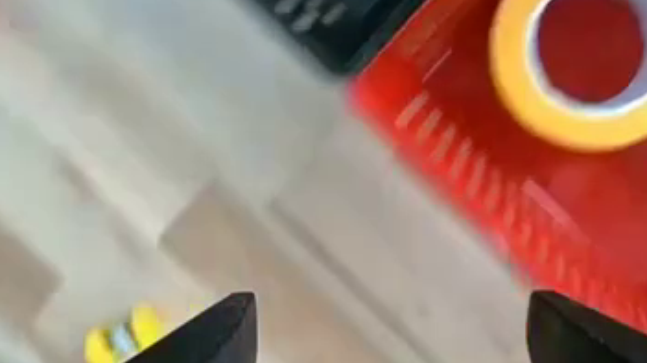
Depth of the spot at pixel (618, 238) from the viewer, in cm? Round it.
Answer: 21 centimeters
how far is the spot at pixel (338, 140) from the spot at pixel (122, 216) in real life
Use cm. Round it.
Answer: 10 centimeters
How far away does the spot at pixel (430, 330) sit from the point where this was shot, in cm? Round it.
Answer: 23 centimeters
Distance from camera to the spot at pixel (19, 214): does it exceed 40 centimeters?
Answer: no
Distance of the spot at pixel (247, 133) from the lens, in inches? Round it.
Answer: 9 inches
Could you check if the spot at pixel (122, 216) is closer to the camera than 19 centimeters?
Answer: no
